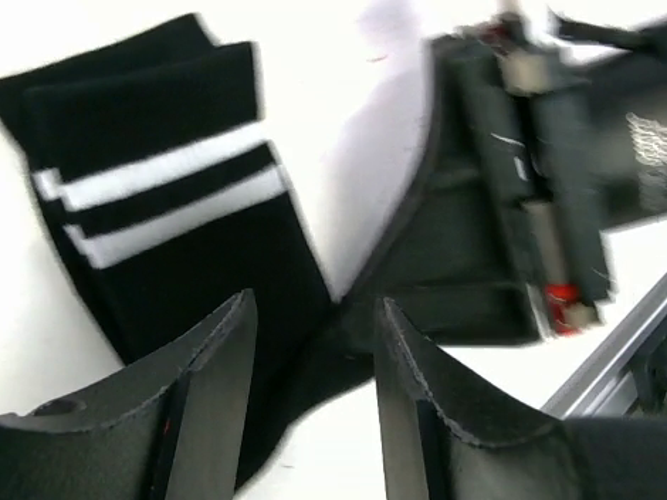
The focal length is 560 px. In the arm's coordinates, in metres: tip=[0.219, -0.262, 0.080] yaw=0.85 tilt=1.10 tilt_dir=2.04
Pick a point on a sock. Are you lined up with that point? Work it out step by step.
Sock: at (175, 40)
Spot straight below the gripper: (208, 303)
Error right in the image ~ -0.020 m
Error up in the image ~ 0.091 m
Image right, in the arm's axes = (cos(yaw), sin(yaw)) = (cos(0.85), sin(0.85)) = (0.660, 0.751)
Image up, in the arm's axes = (-sin(yaw), cos(yaw)) = (-0.751, 0.660)
Move = error right * image right + error up * image up = -0.020 * (0.660, 0.751) + 0.091 * (-0.751, 0.660) = (-0.082, 0.045) m
Goal = tip + move = (0.219, -0.262) + (-0.082, 0.045) = (0.137, -0.217) m
Distance to move = sqrt((-0.082)**2 + 0.045**2) = 0.094 m
Lined up (within 0.02 m)? 0.094 >= 0.02, so no
